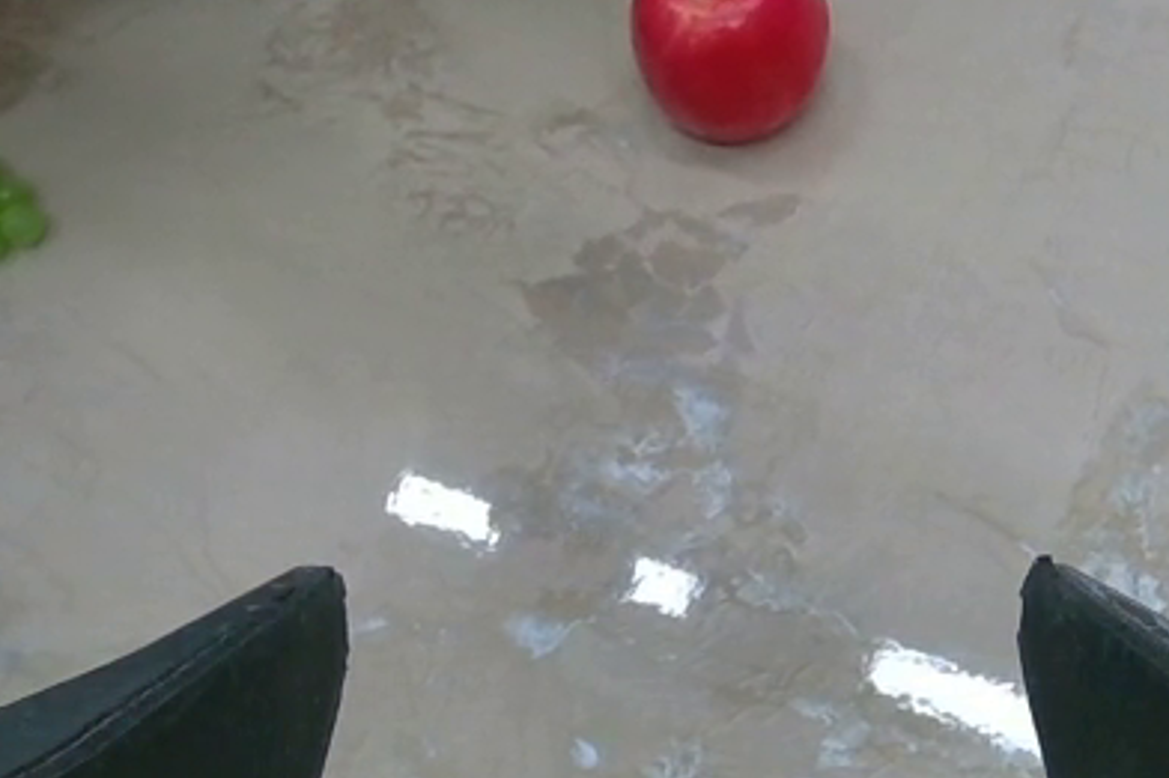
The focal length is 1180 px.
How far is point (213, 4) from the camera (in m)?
0.573
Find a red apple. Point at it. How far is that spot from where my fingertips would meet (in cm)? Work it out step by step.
Where the fingertips would meet: at (677, 591), depth ≈ 14.9 cm
Red apple: at (729, 1), depth ≈ 42.5 cm
Ahead = object depth - fingertip depth = 42.5 - 14.9 = 27.6 cm
Right of the fingertips ≈ 1.6 cm
Down from the fingertips ≈ -18.1 cm
Straight-line distance = √(ahead² + right² + down²) = √(27.6² + 1.6² + (-18.1)²) = 33.0 cm
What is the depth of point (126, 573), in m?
0.464
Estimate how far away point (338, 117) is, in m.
0.531
